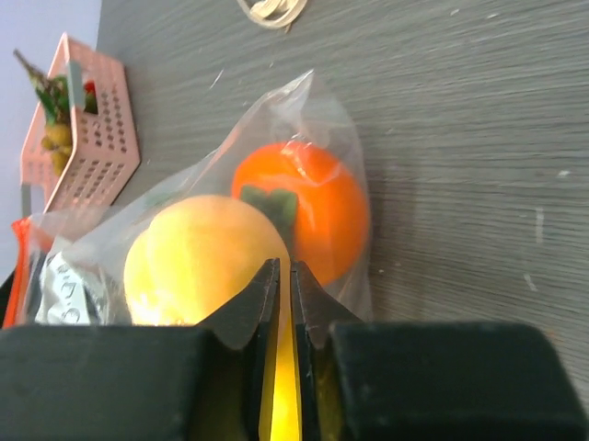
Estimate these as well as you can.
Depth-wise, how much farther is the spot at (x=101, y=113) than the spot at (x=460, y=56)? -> Just about 26.9 cm.
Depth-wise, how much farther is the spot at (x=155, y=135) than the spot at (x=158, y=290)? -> Just about 31.1 cm.
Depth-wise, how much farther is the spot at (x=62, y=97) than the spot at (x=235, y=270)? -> Just about 30.8 cm.
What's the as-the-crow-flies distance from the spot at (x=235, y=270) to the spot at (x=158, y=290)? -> Just about 3.2 cm.
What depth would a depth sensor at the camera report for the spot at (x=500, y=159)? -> It's roughly 17.8 cm from the lens.
